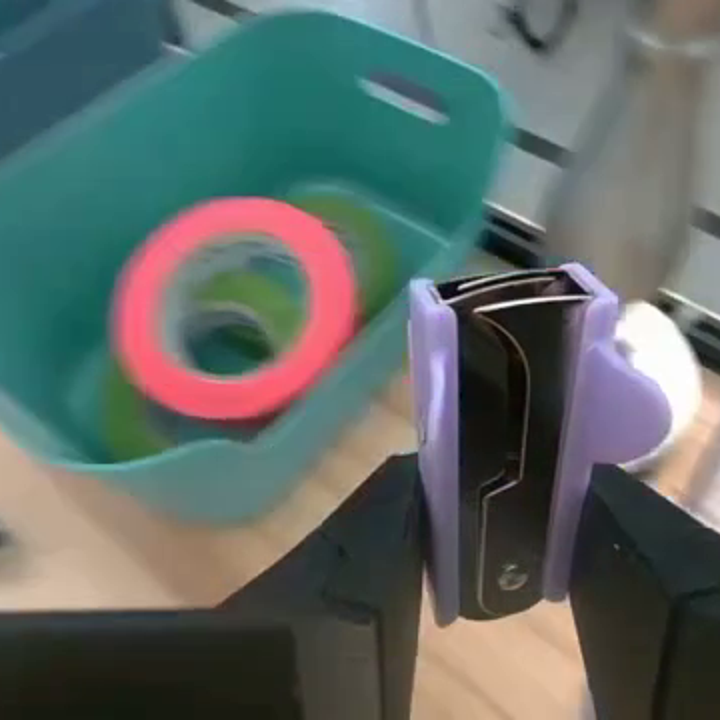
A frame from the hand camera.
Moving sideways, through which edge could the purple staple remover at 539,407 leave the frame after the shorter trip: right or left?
right
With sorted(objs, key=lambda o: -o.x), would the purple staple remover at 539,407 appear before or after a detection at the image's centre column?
before
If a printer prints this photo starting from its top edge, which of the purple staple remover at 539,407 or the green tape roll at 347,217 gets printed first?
the green tape roll
